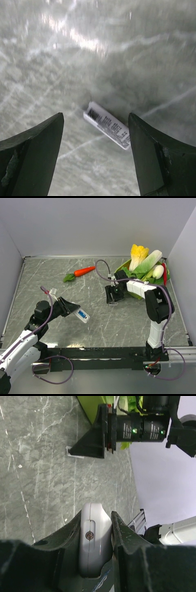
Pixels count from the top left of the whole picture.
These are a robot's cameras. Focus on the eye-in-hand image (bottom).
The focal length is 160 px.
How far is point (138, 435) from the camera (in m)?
0.34
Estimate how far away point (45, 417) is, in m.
0.33
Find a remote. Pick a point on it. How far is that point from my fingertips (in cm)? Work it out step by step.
Where the fingertips would meet: pixel (100, 514), depth ~ 14.9 cm
Remote: pixel (95, 539), depth ~ 10.0 cm
Ahead = object depth - fingertip depth = 10.0 - 14.9 = -4.9 cm
Right of the fingertips ~ -0.1 cm
Down from the fingertips ~ 1.0 cm
Distance = sqrt(ahead**2 + right**2 + down**2) = sqrt((-4.9)**2 + (-0.1)**2 + 1.0**2) = 5.0 cm
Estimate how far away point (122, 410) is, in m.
0.35
